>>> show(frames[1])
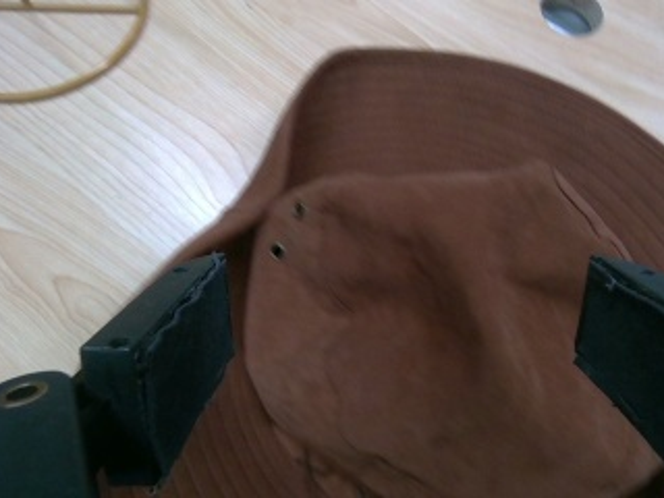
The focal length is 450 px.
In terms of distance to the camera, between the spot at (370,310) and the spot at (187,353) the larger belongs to the spot at (370,310).
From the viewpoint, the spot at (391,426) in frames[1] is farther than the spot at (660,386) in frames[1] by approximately 0.15 m.
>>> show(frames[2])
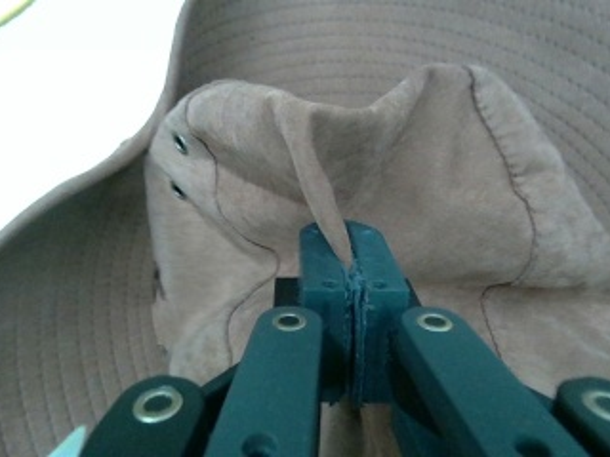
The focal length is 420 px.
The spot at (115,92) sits 0.24 m from the camera.
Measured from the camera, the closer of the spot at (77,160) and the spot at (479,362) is the spot at (479,362).
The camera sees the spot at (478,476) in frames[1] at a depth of 0.22 m.
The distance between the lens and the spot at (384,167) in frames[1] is 0.28 m.
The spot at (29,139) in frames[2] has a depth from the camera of 0.24 m.
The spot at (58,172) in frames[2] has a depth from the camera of 0.24 m.
